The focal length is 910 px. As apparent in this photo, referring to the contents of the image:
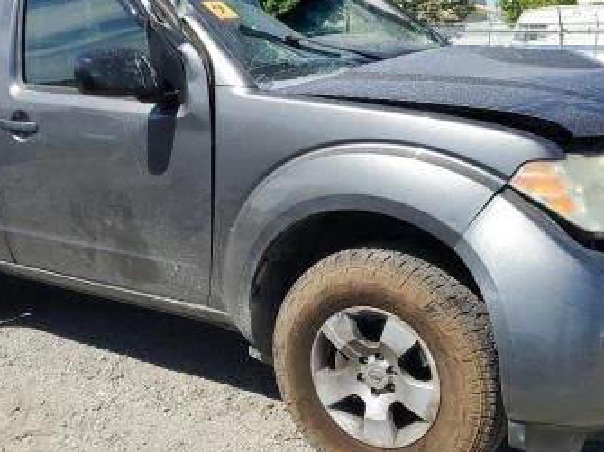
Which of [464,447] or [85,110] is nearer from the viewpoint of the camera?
[464,447]

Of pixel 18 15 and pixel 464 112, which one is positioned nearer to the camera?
pixel 464 112

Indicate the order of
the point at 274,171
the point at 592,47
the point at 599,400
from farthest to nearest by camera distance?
the point at 592,47, the point at 274,171, the point at 599,400

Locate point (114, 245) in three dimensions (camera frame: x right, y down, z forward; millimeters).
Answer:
(-775, 82, 3738)

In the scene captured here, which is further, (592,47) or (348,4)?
(592,47)

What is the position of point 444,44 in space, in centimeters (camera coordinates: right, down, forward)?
(73, -93, 473)

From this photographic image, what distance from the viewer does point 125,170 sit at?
3.61m

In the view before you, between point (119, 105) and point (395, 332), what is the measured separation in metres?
1.46

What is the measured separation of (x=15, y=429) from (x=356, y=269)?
5.46 ft

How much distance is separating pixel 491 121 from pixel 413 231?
443 mm

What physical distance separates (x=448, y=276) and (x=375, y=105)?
627mm

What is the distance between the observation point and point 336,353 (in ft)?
10.5

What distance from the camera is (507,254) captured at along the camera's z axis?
2.72 metres

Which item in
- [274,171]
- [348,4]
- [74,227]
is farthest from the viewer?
[348,4]

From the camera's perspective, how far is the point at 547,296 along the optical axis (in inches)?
105

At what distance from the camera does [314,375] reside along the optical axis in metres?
3.23

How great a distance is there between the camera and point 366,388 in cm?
312

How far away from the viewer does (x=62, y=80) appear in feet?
12.7

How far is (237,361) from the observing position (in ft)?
14.7

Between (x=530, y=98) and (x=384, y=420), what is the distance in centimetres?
117

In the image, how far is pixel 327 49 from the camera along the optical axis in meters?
3.85

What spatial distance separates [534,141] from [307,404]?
1.22 metres

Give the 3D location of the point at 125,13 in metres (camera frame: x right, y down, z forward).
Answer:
(-0.72, -0.86, 3.70)
